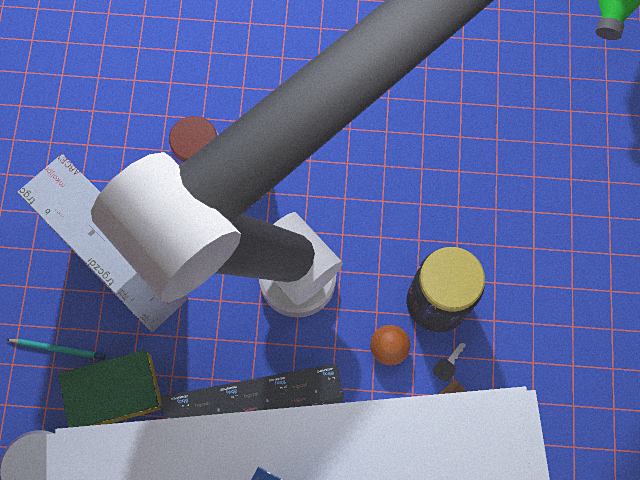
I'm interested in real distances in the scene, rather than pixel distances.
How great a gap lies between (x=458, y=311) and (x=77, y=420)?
449mm

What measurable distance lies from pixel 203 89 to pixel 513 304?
1.602 ft

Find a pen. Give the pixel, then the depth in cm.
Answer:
[58, 348], 105.8 cm

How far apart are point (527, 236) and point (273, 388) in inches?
15.10

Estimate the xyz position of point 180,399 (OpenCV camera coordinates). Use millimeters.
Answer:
(-153, 175, 964)

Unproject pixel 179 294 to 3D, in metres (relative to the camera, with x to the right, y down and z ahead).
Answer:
(-0.100, 0.039, 0.624)

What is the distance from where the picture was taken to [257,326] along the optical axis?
107.6 cm

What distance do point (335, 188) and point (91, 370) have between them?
37.4 centimetres

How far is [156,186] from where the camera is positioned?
59.3cm

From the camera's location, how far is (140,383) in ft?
3.337

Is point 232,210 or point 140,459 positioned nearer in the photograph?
point 232,210

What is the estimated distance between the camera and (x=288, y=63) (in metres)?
1.178

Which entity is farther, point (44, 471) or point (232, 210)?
point (44, 471)

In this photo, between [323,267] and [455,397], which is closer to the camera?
[455,397]

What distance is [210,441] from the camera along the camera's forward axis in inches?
27.58

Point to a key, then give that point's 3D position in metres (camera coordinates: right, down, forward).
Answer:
(447, 365), at (0.154, 0.151, 1.062)

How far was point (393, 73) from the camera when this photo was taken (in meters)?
0.668

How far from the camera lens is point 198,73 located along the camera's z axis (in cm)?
117.2

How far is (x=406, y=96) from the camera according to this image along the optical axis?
1.166 metres
